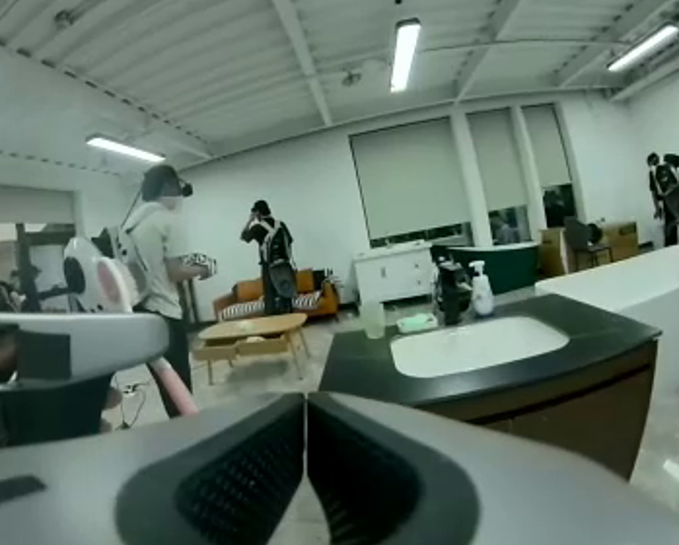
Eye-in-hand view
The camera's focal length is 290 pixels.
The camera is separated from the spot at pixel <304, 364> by 254 cm.
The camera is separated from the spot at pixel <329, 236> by 424 cm.
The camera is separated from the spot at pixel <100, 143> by 218 cm.
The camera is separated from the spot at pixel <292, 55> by 231 cm.
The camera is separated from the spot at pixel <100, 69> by 162 cm.
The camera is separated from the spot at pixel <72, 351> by 10 cm.
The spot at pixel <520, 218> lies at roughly 415 cm from the camera.
